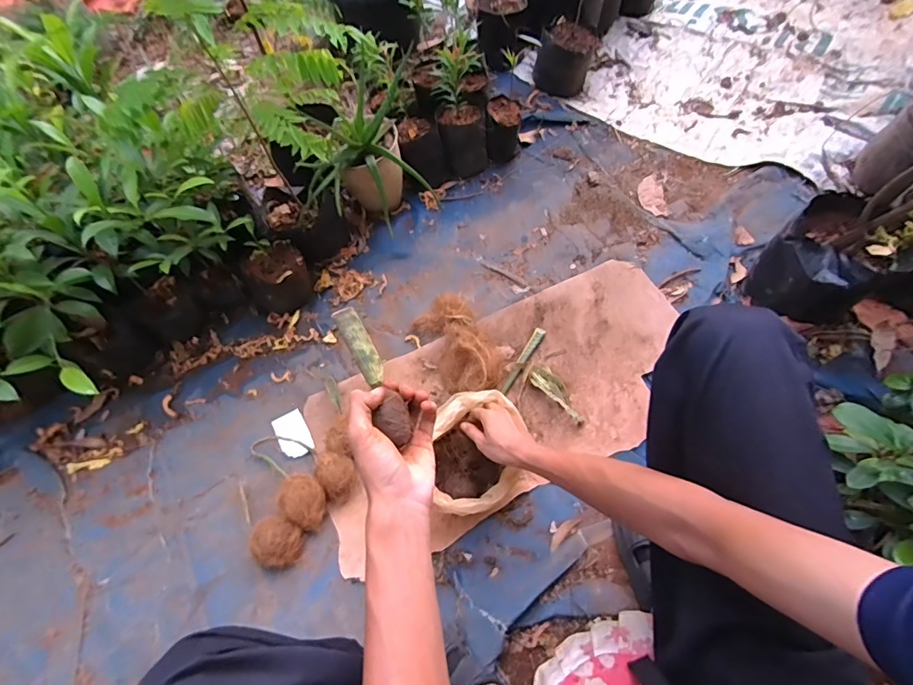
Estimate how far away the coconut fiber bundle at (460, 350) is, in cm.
94.0
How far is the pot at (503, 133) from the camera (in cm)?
117.5
